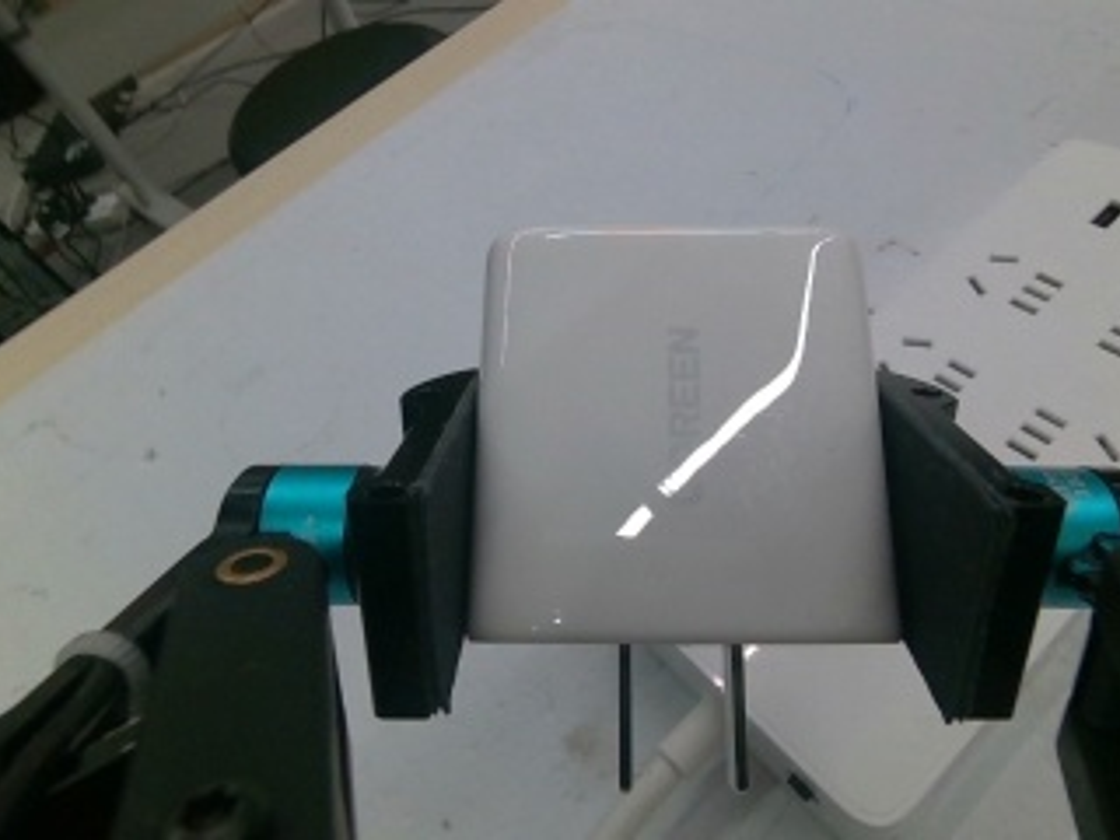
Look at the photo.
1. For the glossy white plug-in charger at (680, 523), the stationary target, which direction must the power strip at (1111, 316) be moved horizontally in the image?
Left.
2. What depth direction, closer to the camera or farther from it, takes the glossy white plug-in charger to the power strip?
Farther.
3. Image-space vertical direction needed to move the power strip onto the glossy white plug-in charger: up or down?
Down.
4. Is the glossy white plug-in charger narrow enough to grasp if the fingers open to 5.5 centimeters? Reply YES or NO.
YES.
